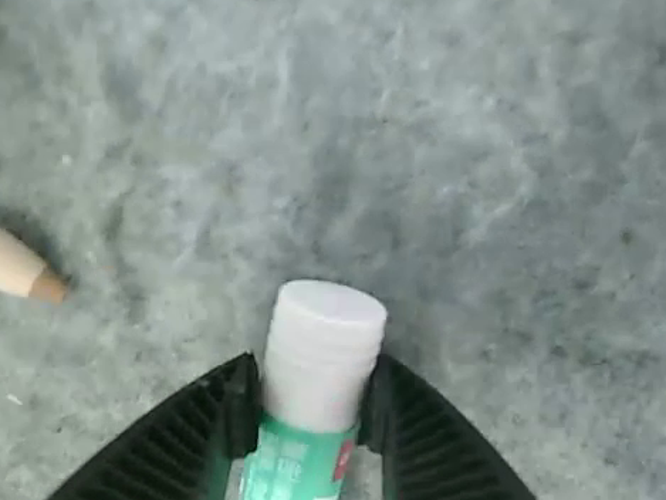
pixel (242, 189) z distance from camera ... 12 centimetres
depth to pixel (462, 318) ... 13 centimetres
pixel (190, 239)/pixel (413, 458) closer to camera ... Pixel (413, 458)
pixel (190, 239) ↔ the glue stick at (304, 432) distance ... 4 centimetres
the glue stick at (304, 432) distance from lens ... 12 centimetres
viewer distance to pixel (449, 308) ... 13 centimetres
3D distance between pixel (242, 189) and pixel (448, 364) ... 6 centimetres
